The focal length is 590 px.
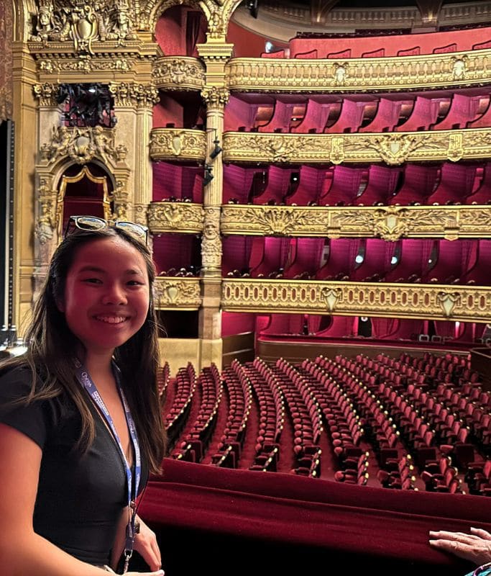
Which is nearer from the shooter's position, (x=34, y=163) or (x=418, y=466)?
(x=418, y=466)

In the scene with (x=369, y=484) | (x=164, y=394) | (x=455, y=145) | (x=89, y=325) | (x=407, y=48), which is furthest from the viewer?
(x=407, y=48)

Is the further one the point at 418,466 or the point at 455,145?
the point at 455,145

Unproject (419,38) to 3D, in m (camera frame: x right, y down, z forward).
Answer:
(2.47, -3.54, 8.31)

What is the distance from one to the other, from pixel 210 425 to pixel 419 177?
5.31 meters

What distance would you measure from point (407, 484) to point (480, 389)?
2588 mm

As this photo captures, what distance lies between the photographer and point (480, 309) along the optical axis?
6.77 meters

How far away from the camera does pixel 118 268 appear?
0.61 metres

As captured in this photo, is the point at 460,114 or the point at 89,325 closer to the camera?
the point at 89,325

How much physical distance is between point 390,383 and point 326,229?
2.73 meters

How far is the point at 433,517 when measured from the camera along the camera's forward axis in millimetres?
725

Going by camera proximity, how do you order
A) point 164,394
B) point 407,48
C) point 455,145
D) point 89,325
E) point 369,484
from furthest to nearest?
1. point 407,48
2. point 455,145
3. point 164,394
4. point 369,484
5. point 89,325

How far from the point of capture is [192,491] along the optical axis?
801mm

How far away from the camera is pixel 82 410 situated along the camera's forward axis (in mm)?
530

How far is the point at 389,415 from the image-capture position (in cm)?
414

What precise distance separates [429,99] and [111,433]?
27.4 feet

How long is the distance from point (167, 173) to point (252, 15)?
299 centimetres

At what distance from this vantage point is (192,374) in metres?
6.25

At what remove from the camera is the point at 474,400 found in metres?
4.50

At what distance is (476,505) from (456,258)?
24.8 feet

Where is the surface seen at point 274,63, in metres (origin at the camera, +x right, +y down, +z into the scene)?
(0.37, -2.90, 7.56)

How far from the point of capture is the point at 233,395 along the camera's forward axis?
16.5 ft

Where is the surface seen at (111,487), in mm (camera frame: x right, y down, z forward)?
(-124, 185, 543)
